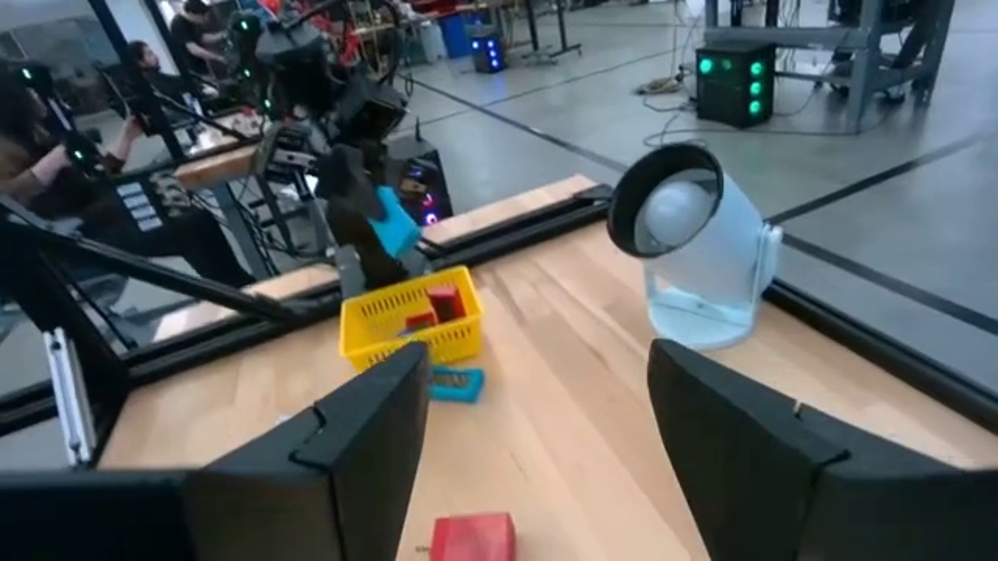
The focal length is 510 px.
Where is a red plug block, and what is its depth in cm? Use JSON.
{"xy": [476, 536], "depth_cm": 34.8}
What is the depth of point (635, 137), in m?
3.382
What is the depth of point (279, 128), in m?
0.467
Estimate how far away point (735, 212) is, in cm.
41.3
